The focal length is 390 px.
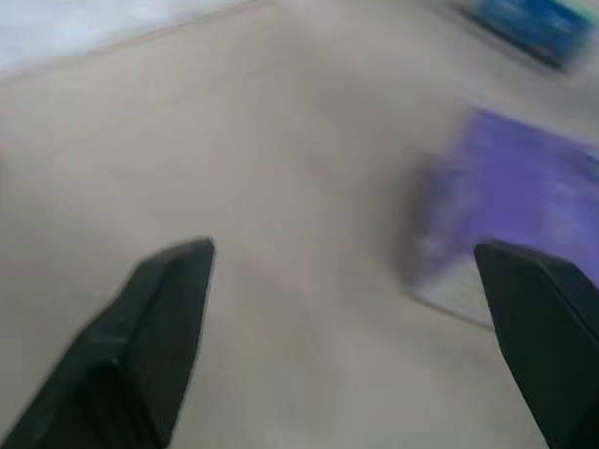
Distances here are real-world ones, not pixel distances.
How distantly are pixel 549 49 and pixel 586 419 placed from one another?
0.379m

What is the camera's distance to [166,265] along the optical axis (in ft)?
0.244

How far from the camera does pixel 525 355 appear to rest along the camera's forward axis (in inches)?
3.00

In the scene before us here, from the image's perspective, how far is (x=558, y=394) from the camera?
0.218ft

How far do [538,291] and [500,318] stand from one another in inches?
0.75

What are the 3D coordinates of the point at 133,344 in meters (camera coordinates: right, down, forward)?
(-0.026, 0.019, 0.060)

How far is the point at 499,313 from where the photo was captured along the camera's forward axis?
0.088 metres

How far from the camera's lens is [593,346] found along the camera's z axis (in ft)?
0.192

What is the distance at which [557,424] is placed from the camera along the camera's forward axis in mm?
67

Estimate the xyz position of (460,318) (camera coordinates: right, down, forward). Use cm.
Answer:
(6.8, 4.0, 16.1)

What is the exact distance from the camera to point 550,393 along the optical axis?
0.068 m

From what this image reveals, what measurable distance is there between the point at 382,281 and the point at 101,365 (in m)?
0.132

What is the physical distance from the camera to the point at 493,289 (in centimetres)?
9.1

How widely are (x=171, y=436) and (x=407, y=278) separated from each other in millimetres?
125
